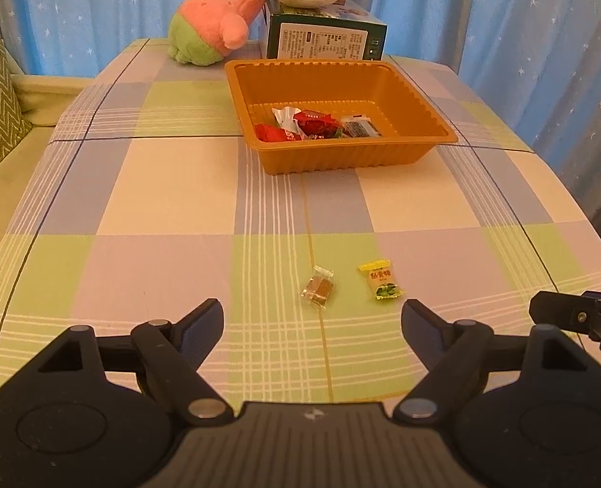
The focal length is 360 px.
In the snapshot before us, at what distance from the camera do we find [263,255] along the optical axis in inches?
13.59

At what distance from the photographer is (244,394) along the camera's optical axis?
0.255m

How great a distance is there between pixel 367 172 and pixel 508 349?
386 millimetres

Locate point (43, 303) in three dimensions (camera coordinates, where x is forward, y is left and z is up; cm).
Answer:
(27.0, 23.8, -5.9)

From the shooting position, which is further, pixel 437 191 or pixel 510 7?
pixel 510 7

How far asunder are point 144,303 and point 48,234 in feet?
0.490

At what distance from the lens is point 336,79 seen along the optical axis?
522 mm

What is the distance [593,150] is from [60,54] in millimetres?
1921

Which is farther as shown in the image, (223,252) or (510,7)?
(510,7)

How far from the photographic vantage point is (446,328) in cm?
9.8

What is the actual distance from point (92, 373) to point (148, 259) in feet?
0.896

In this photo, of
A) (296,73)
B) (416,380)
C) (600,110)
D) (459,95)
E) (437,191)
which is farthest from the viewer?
(600,110)

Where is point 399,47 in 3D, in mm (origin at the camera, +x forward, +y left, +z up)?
(866, -273, 541)

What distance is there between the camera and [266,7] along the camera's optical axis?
1.914 feet

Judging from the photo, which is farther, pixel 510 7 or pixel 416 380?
pixel 510 7

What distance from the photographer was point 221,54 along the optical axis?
58.6 centimetres

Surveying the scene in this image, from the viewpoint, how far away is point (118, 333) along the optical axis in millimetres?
270

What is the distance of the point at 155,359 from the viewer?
0.079 metres

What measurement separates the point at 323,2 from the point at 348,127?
9.82 inches

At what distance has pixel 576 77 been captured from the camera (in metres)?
0.762

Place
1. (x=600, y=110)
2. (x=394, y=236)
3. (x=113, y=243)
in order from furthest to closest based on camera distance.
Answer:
1. (x=600, y=110)
2. (x=394, y=236)
3. (x=113, y=243)

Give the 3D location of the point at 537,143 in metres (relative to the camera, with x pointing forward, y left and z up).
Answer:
(0.989, -0.800, 0.325)

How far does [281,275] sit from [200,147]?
0.219 metres
